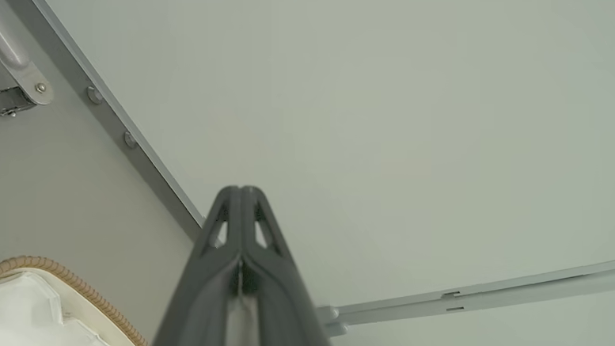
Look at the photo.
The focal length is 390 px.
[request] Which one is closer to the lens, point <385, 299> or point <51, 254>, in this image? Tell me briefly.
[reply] Point <51, 254> is closer to the camera.
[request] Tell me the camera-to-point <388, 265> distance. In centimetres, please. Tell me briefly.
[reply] Around 81.4 centimetres.
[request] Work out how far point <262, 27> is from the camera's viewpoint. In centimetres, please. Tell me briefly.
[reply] 54.7 centimetres from the camera.
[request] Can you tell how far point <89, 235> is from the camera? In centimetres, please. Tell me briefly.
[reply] 57.5 centimetres from the camera.
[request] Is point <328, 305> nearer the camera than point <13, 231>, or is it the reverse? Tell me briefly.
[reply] Point <13, 231> is in front.
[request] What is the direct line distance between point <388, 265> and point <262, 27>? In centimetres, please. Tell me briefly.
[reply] Best guess: 52.3 centimetres.
